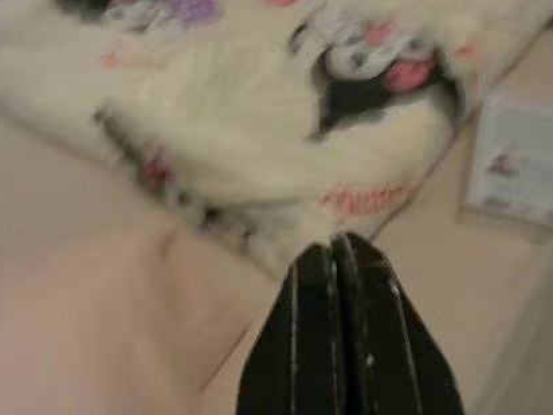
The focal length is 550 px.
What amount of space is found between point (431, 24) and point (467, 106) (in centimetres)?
11.6

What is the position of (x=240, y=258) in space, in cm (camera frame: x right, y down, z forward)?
(-3.5, 5.1, 54.5)

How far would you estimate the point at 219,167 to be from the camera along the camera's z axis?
51.4cm

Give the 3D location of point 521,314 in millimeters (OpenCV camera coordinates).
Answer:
(250, 110, 551)

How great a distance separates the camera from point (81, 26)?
0.799m

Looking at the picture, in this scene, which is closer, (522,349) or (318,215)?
(318,215)

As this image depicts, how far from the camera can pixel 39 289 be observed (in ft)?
1.147

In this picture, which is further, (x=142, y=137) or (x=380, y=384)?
(x=142, y=137)

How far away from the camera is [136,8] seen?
846 millimetres

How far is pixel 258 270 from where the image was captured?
0.534 m

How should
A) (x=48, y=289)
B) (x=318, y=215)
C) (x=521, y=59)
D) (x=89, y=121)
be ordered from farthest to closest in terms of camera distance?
(x=521, y=59), (x=89, y=121), (x=318, y=215), (x=48, y=289)

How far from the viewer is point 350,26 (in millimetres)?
651

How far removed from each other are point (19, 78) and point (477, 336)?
25.76 inches

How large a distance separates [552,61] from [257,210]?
56.4cm

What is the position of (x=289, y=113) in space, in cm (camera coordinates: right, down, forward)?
(1.3, -9.7, 57.1)

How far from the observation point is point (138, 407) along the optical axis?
324mm

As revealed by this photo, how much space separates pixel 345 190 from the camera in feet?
1.662

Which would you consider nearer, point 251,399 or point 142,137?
point 251,399

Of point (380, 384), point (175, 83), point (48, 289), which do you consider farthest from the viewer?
point (175, 83)

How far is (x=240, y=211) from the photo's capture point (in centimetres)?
51.5

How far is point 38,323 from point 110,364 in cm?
5.0

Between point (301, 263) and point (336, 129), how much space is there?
0.474 metres

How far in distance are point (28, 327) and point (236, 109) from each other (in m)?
0.307
